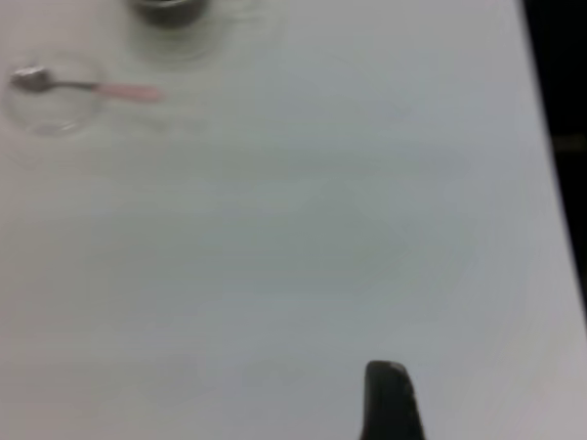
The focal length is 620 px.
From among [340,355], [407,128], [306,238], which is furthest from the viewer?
[407,128]

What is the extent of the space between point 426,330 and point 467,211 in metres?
0.110

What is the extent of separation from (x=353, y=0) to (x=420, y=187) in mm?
208

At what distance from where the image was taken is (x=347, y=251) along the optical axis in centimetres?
49.6

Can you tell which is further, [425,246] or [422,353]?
[425,246]

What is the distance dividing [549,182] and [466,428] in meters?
0.221

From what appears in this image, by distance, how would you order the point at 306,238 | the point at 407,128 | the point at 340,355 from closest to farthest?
the point at 340,355 < the point at 306,238 < the point at 407,128

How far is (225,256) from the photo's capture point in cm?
48.8

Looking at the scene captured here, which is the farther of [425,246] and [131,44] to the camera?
[131,44]

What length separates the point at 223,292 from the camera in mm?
475

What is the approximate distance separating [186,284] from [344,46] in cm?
27.0

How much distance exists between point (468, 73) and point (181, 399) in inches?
14.96

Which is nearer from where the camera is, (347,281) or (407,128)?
(347,281)

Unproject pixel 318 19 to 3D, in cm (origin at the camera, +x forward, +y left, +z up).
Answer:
(59.7, -2.3, 18.9)

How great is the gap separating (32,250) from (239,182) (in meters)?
0.170

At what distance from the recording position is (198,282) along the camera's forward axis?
477mm

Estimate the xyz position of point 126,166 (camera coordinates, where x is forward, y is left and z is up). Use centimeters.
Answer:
(51.8, 13.9, 4.5)

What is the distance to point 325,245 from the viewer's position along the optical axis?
1.630ft

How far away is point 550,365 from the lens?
46.4 centimetres

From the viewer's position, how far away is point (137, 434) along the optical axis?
42.7 centimetres

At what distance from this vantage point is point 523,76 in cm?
57.9

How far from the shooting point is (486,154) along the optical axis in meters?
0.541

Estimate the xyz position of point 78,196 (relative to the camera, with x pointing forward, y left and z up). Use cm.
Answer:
(50.4, 17.4, 1.9)
